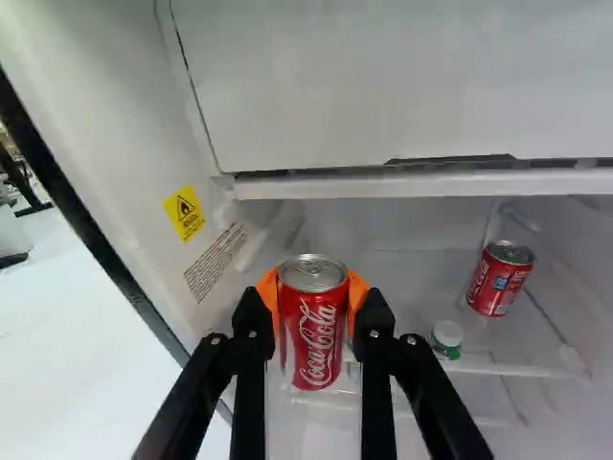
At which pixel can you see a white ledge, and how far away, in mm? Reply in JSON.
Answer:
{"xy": [432, 182], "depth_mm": 169}

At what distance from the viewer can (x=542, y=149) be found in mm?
138

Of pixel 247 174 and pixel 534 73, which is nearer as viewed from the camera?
pixel 534 73

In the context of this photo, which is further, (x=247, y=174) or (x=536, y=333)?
(x=536, y=333)

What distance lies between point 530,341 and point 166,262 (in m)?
0.462

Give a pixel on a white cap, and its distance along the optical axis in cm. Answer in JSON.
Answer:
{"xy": [448, 334], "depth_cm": 34.4}

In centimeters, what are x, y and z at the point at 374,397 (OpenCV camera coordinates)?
(2.5, 6.5, 9.6)

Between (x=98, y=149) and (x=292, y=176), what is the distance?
0.118 metres

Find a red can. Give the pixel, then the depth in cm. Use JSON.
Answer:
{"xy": [314, 334], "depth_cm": 16.8}

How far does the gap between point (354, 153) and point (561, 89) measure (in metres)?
0.115

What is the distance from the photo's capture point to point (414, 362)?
112mm

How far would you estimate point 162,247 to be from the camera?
14.5 centimetres

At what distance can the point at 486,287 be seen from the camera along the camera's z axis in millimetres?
324

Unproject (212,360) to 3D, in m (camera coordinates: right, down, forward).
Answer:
(-0.050, 0.059, 0.112)

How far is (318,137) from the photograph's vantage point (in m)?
0.153

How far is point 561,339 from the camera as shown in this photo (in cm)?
29.5

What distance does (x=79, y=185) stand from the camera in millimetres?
110

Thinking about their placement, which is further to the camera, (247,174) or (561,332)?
(561,332)

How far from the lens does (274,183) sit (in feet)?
0.602

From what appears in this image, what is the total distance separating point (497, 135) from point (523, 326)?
0.350 metres
